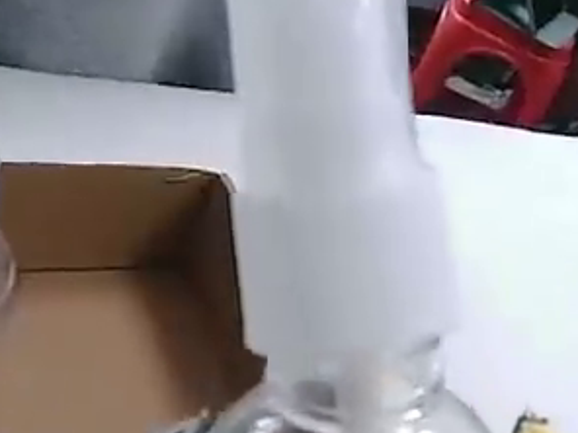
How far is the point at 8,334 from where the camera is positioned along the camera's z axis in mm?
315

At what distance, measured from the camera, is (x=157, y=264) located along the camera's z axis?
1.190 ft

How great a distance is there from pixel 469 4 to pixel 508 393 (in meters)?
1.222

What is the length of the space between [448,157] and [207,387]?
0.247 meters

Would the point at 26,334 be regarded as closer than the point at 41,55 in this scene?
Yes

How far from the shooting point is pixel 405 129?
0.093 m

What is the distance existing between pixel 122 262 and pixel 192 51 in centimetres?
16.1

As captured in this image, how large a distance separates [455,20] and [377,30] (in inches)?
56.88

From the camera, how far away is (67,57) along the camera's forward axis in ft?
1.476

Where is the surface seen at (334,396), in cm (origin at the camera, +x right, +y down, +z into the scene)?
(0.5, 2.0, 9.4)

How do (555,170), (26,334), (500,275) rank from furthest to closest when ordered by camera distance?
(555,170) > (500,275) > (26,334)

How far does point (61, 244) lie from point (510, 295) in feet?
0.707

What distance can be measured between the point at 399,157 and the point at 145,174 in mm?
254

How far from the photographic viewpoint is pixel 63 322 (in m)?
0.327

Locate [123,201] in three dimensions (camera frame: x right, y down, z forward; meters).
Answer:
(-0.063, -0.006, 0.341)

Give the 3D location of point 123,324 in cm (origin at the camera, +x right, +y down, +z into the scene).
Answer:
(-6.3, 4.1, 33.5)

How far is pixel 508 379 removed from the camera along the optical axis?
380 mm

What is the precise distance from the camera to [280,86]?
3.53 inches

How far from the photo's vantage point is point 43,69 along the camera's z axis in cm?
45.0

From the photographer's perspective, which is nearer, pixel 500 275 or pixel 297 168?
pixel 297 168

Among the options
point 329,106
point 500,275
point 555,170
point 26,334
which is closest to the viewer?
point 329,106

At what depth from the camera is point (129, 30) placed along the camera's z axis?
0.452 m

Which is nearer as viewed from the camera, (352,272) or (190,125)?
(352,272)
